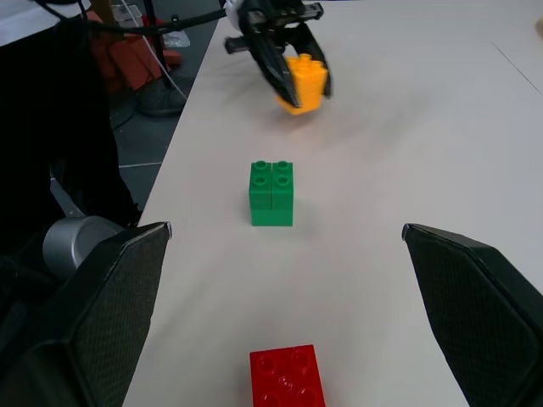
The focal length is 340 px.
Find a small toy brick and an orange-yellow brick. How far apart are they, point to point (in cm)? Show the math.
Small toy brick: pixel (285, 379), depth: about 14.3 cm
Orange-yellow brick: pixel (310, 75), depth: about 28.3 cm
Offset across the image: about 18.6 cm
Depth offset = 28.3 - 14.3 = 14.0 cm
Straight-line distance = sqrt(offset across the image^2 + depth offset^2) = sqrt(18.6^2 + 14.0^2) = 23.3 cm
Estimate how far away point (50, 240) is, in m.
0.37
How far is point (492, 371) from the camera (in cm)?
6.3
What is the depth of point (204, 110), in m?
0.36
